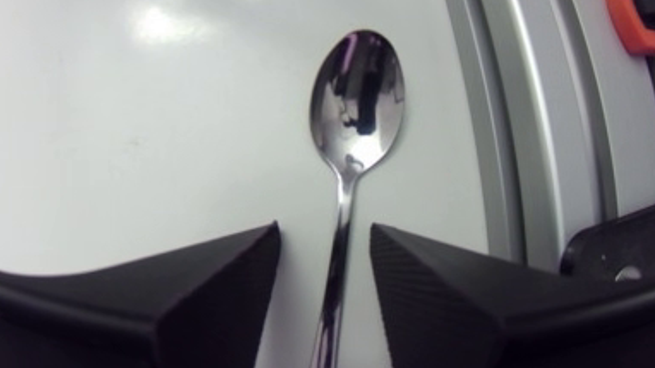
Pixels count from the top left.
In this image, the depth of the spoon at (354, 115) is roughly 11.6 cm.
The camera depth at the bench at (50, 81) is 11.3 cm.
A straight line from the bench at (50, 81) to the spoon at (354, 115) would be 11.1 cm long.
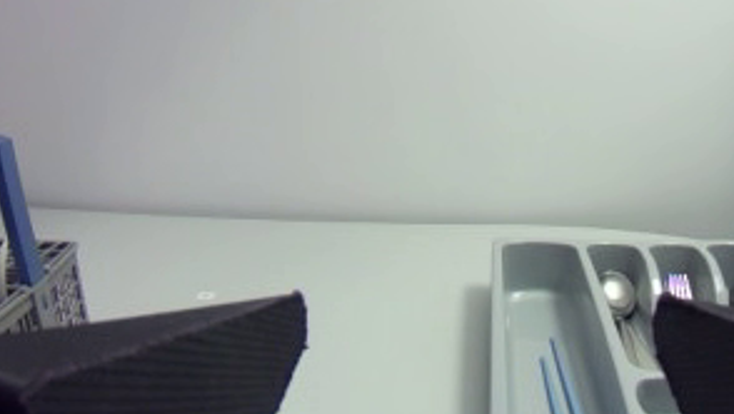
In this image, the depth of pixel (662, 342) is roughly 10.2 cm.
The camera depth at pixel (290, 233) is 77.0 cm.
A straight line from pixel (243, 335) to pixel (290, 233) would be 68.2 cm long.
